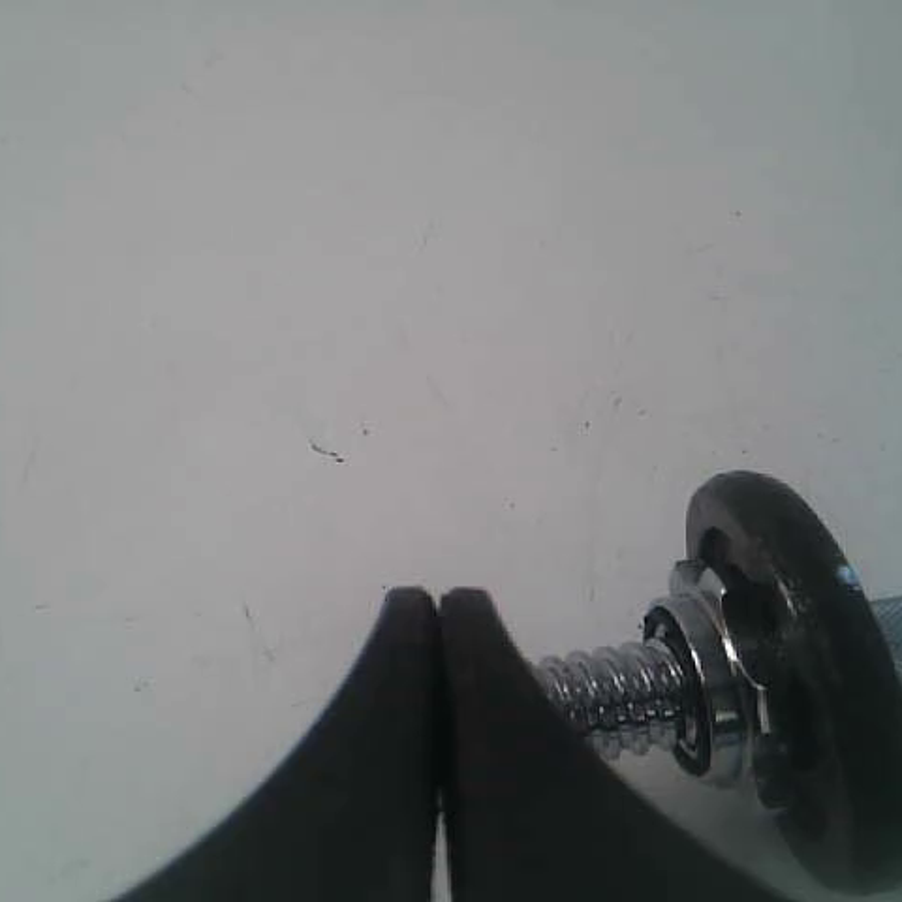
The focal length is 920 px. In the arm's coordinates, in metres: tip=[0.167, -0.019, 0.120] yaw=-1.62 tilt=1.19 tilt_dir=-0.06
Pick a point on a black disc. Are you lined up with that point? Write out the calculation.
Black disc: at (812, 686)
Going straight down, the gripper lands: below the picture
Offset right in the picture ≈ 0.072 m
Offset up in the picture ≈ 0.026 m
Picture right, in the arm's axes = (cos(yaw), sin(yaw)) = (cos(-1.62), sin(-1.62)) = (-0.049, -0.999)
Picture up, in the arm's axes = (-sin(yaw), cos(yaw)) = (0.999, -0.049)
Move = offset right * picture right + offset up * picture up = 0.072 * (-0.049, -0.999) + 0.026 * (0.999, -0.049) = (0.022, -0.073) m
Target = tip + move = (0.167, -0.019) + (0.022, -0.073) = (0.189, -0.092) m
Distance to move = sqrt(0.022^2 + (-0.073)^2) = 0.076 m
Lined up (within 0.02 m)? 0.076 >= 0.02, so no
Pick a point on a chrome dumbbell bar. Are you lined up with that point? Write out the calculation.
Chrome dumbbell bar: at (617, 686)
Going straight down, the gripper lands: below the picture
Offset right in the picture ≈ 0.041 m
Offset up in the picture ≈ 0.039 m
Picture right, in the arm's axes = (cos(yaw), sin(yaw)) = (cos(-1.62), sin(-1.62)) = (-0.049, -0.999)
Picture up, in the arm's axes = (-sin(yaw), cos(yaw)) = (0.999, -0.049)
Move = offset right * picture right + offset up * picture up = 0.041 * (-0.049, -0.999) + 0.039 * (0.999, -0.049) = (0.037, -0.043) m
Target = tip + move = (0.167, -0.019) + (0.037, -0.043) = (0.204, -0.062) m
Distance to move = sqrt(0.037^2 + (-0.043)^2) = 0.057 m
Lined up (within 0.02 m)? 0.057 >= 0.02, so no
